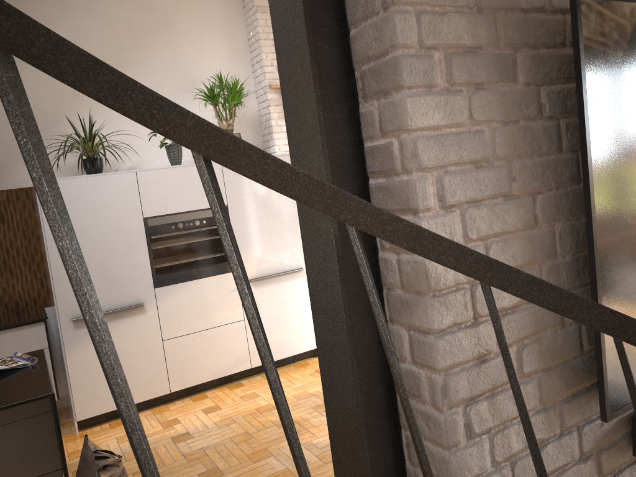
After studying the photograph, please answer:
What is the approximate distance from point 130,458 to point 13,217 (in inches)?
93.3

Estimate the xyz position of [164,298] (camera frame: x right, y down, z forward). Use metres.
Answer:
(-1.29, 0.70, 4.64)

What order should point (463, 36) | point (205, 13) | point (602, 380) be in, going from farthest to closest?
point (205, 13) → point (602, 380) → point (463, 36)

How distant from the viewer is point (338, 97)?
1065 mm

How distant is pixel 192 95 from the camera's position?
18.3 ft

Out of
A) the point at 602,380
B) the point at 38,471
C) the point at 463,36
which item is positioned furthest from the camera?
the point at 38,471

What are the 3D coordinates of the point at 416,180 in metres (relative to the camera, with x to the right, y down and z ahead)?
(0.17, -0.06, 0.95)

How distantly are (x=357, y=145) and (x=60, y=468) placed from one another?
266cm

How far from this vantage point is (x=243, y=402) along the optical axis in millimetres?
4489

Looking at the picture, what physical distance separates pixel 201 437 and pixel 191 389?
0.91 meters

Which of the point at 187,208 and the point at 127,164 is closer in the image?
the point at 187,208

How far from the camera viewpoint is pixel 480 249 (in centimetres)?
103

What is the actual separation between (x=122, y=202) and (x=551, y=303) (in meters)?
4.09

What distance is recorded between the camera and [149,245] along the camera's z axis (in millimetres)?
4580

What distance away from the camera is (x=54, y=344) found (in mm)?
4939

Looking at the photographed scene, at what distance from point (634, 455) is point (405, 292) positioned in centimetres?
70

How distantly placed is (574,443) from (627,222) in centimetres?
47

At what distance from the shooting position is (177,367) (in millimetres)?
4685

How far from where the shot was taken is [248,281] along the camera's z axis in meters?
0.77

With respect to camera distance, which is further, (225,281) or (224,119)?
(224,119)

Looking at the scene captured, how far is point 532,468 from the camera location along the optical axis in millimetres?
1086

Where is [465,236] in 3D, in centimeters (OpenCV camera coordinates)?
(27, 4, 101)

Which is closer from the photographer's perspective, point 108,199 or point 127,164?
point 108,199
